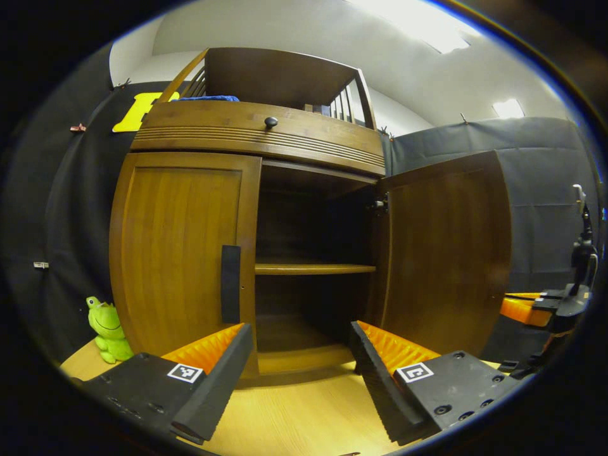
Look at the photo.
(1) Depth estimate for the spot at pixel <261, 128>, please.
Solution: 351 mm
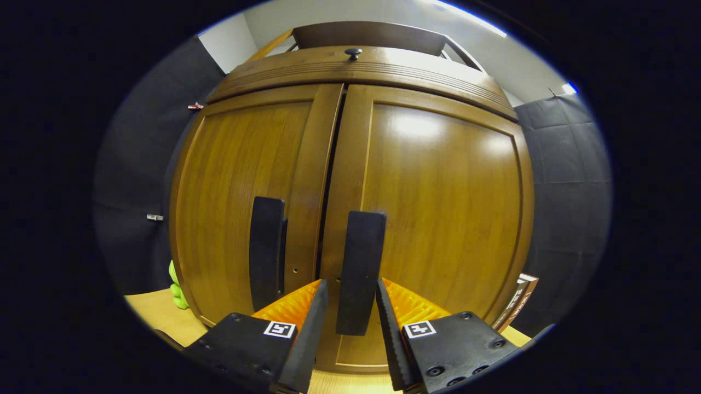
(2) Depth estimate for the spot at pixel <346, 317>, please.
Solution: 120 mm
